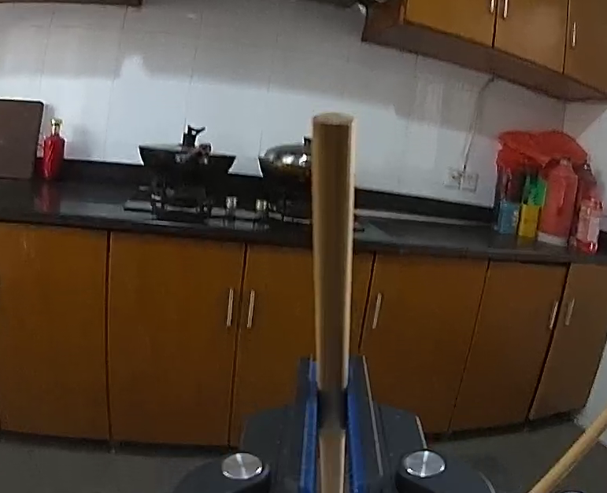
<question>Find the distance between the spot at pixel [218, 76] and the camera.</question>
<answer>5.8 ft.</answer>
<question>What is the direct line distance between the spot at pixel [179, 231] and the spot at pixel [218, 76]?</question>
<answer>2.5 ft.</answer>
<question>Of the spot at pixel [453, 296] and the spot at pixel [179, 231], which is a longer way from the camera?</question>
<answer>The spot at pixel [453, 296].</answer>
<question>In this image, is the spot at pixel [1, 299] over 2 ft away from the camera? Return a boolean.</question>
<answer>True</answer>
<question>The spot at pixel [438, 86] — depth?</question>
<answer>6.5 ft.</answer>
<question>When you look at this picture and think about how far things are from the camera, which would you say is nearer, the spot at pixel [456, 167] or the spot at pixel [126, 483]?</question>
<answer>The spot at pixel [126, 483].</answer>
